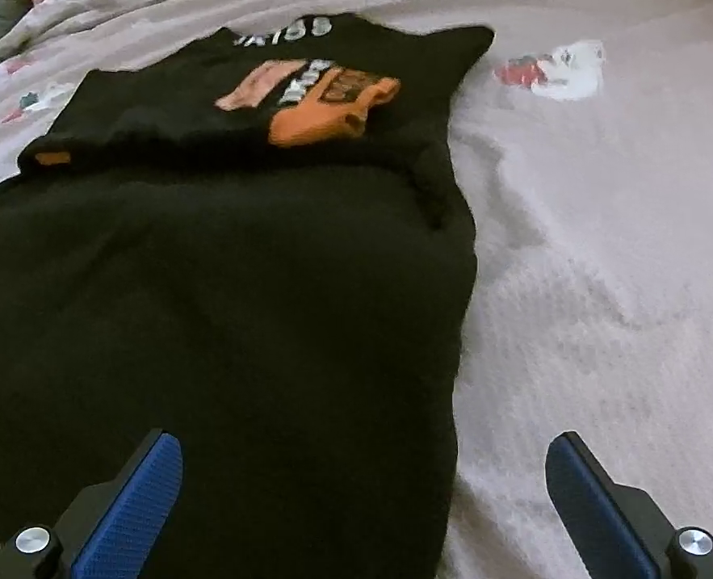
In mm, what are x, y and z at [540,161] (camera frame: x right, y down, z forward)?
(99, -70, 249)

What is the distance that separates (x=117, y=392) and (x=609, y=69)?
36.7 centimetres

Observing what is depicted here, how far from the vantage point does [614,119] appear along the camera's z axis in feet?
0.88

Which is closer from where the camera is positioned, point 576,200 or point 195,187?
point 576,200

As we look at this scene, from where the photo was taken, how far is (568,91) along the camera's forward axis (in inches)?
11.66

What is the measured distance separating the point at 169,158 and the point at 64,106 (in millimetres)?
289

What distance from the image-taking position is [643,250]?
0.634ft

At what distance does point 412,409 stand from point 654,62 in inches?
13.18

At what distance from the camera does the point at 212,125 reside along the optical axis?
0.29 m

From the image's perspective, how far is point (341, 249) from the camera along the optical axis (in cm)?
18.5

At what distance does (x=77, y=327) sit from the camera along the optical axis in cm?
20.9

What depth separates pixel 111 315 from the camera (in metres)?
0.21

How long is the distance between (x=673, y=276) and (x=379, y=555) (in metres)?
0.16

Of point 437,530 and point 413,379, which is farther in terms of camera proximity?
point 413,379

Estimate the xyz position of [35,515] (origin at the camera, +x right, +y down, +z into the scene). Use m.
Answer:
(-0.127, 0.088, 0.151)

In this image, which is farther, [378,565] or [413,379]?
[413,379]

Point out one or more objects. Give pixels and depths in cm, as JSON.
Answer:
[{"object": "garment", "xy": [207, 299], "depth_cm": 19.1}]

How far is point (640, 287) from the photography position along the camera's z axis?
0.18 metres
